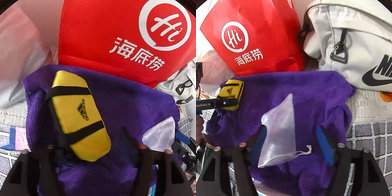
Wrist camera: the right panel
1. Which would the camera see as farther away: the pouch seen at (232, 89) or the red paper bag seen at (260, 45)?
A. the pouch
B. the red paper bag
A
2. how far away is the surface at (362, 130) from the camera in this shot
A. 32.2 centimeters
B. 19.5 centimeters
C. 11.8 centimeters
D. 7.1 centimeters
C
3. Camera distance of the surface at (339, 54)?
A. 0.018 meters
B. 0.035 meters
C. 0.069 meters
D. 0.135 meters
D
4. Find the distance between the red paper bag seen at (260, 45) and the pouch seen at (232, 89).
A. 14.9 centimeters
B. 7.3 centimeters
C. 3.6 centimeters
A
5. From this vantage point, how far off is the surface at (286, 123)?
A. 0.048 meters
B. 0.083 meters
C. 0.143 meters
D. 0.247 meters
C
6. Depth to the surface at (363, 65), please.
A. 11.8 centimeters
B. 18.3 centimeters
A
